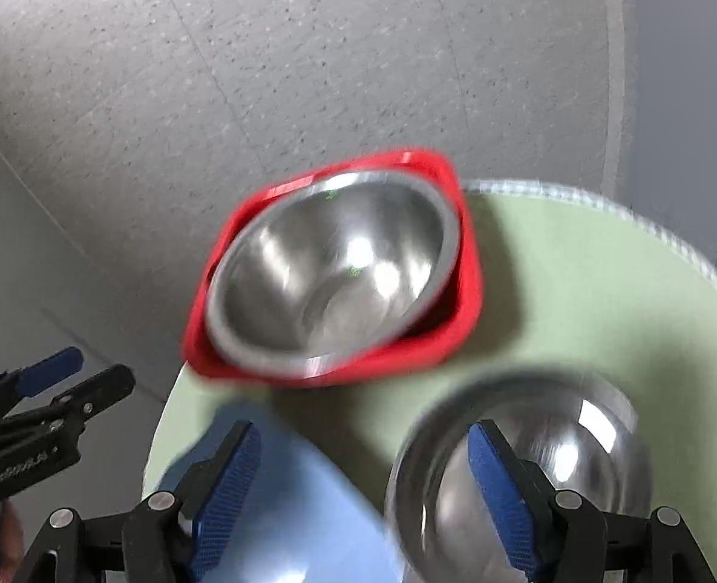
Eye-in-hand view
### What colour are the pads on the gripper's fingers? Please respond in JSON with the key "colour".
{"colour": "blue"}

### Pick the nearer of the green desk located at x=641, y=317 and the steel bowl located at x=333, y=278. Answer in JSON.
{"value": "green desk"}

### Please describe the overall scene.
A round, pale green surface stands above a grey floor. On it are a shiny metal bowl resting in a red container, a second metal bowl, and a smooth blue object. Black gripper fingers with blue pads extend into view from the lower part of the image.

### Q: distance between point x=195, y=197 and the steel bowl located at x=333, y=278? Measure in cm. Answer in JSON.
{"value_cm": 86.8}

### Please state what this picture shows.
The picture shows a gripper above a round, pale green surface holding metal bowls, a red container and a blue object.

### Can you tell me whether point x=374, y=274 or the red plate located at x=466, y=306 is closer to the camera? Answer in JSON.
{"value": "red plate located at x=466, y=306"}

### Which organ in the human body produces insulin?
The pancreas

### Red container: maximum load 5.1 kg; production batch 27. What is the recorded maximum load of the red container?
The recorded maximum load of the red container is 5.1 kg.

